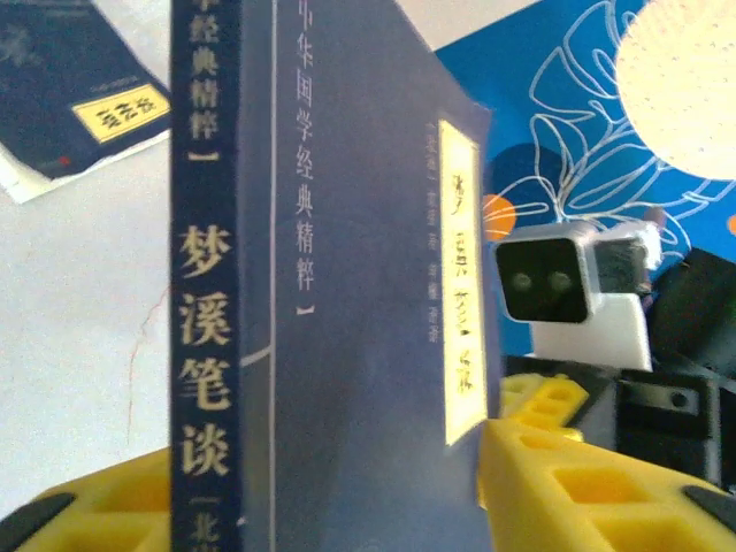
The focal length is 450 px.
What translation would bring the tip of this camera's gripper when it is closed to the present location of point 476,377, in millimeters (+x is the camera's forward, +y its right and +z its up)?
(33, 29, 6)

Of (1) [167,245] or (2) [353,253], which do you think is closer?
(2) [353,253]

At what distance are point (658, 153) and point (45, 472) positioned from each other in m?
0.63

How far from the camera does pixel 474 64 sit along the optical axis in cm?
56.8

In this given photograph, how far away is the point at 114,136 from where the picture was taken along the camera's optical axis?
0.35m

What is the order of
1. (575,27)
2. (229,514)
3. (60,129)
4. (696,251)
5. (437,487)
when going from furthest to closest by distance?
1. (575,27)
2. (60,129)
3. (696,251)
4. (437,487)
5. (229,514)

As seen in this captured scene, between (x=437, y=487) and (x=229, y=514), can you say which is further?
(x=437, y=487)

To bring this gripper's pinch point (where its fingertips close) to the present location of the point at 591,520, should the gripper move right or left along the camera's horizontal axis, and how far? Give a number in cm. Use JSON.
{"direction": "right", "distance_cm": 2.7}

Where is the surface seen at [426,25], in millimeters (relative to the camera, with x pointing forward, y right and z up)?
(577, 74, 320)

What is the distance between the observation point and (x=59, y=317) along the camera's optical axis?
0.940ft

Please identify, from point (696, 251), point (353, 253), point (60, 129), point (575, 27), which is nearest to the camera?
point (353, 253)

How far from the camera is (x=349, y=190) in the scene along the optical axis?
2.94 inches

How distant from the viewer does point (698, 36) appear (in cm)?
49.0

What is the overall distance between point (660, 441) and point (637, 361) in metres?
0.03

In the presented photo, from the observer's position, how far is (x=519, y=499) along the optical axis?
7.1 cm

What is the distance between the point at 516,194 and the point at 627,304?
0.41 meters

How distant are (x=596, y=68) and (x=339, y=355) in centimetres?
58.9

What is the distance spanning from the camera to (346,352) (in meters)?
0.07

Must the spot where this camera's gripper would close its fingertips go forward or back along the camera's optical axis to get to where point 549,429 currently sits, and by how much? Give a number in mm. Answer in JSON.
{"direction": "forward", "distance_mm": 57}

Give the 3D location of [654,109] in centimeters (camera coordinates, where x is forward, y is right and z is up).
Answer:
(51.4, 32.9, 19.0)

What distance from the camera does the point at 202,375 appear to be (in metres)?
0.05

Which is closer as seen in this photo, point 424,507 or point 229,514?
point 229,514

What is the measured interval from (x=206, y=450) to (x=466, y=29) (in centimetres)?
62.8

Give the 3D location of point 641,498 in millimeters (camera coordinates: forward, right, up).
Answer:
(63, 38, -31)

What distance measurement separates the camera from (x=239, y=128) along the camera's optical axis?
1.97 inches

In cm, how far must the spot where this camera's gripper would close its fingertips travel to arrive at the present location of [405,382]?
1.4

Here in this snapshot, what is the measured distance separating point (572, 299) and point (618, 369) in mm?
37
